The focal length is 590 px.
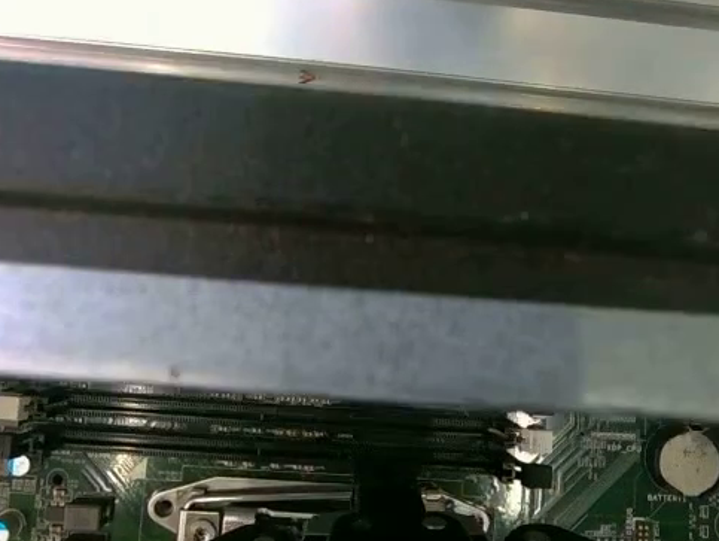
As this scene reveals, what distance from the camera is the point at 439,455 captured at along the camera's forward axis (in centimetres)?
17.7

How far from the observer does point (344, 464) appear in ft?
0.574

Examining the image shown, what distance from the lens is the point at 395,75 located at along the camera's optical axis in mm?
217

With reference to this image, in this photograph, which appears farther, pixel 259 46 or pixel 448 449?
pixel 259 46

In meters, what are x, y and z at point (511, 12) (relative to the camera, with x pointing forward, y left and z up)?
(0.222, -0.058, 0.098)

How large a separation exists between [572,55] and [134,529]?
0.221 metres

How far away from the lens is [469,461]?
0.176 metres

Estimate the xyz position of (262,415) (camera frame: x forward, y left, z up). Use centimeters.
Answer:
(17.9, 2.9, -4.3)

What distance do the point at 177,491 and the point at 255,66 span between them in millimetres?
145

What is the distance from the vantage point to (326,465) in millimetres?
175

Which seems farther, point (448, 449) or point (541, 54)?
point (541, 54)

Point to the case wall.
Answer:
[350,325]

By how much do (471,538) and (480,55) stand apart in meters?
0.172

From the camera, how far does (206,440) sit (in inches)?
6.97

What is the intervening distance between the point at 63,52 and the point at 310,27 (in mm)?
89

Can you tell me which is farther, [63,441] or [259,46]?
[259,46]

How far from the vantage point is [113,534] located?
17.3cm

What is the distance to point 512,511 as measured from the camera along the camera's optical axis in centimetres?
18.3
